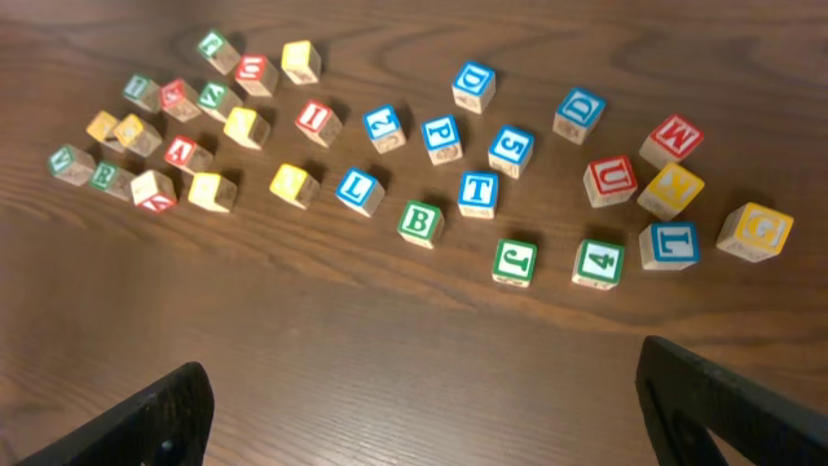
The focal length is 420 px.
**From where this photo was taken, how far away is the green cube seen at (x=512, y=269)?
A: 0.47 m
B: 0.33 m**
B

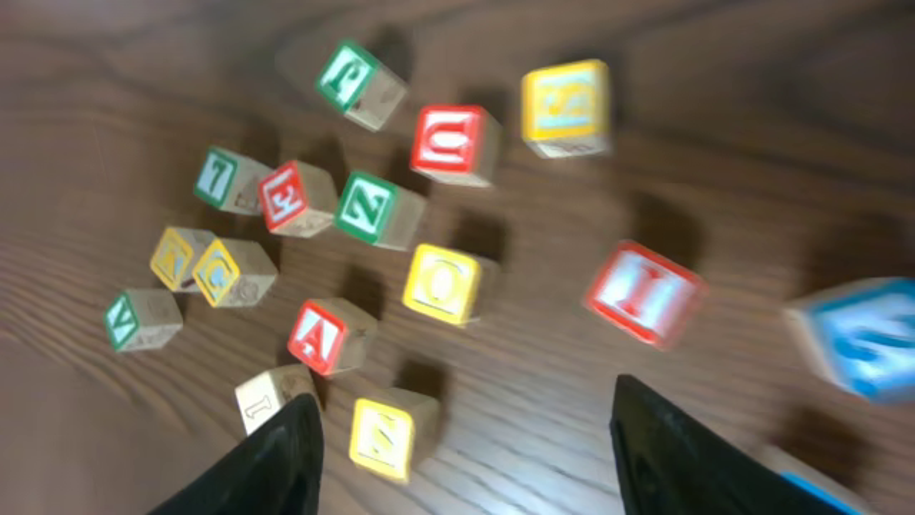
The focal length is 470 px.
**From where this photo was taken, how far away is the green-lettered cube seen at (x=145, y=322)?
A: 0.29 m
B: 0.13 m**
A

